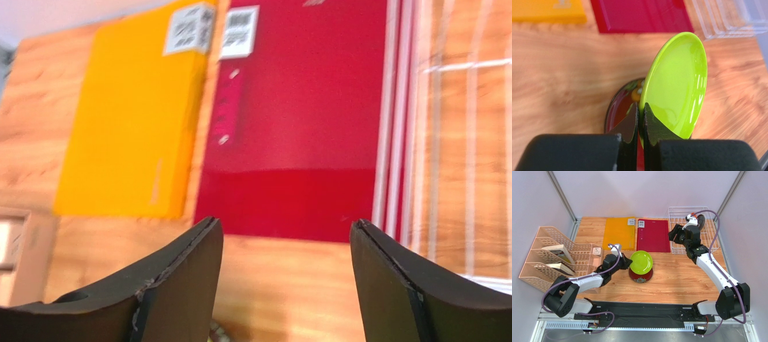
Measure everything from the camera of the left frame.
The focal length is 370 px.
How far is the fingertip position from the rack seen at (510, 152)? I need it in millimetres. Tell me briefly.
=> Around 270 mm to the rack seen at (510, 152).
